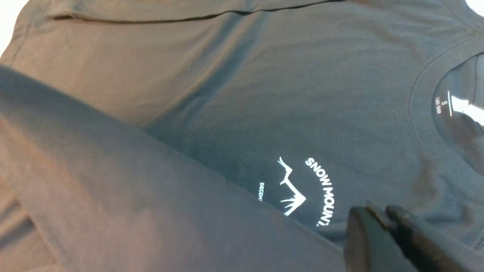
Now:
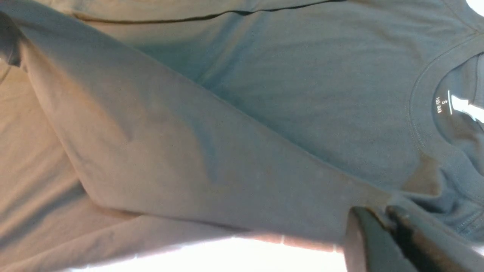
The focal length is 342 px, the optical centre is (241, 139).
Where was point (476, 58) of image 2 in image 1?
[476, 58]
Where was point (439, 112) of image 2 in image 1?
[439, 112]
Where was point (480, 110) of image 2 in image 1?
[480, 110]
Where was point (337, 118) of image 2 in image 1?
[337, 118]
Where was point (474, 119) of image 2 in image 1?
[474, 121]
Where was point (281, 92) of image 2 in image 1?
[281, 92]
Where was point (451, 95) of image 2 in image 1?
[451, 95]
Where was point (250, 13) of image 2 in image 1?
[250, 13]
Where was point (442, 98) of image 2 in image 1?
[442, 98]
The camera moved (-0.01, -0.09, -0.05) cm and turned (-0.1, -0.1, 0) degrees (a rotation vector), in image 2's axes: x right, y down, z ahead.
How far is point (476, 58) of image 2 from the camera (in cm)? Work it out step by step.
Match in image 1: (476, 58)
Lens distortion: small
Without the rotation = (476, 58) rotated by (0.1, 0.1, 0) degrees = (477, 57)
Parallax in x = 477 − 476 = 1 px, too small to triangulate
Depth ≈ 37.4 cm
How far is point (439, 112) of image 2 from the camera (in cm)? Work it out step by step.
Match in image 1: (439, 112)
Lens distortion: small
Without the rotation = (439, 112) rotated by (0.1, 0.1, 0) degrees = (440, 111)
Parallax in x = 440 − 439 = 1 px, too small to triangulate
Depth ≈ 35.5 cm
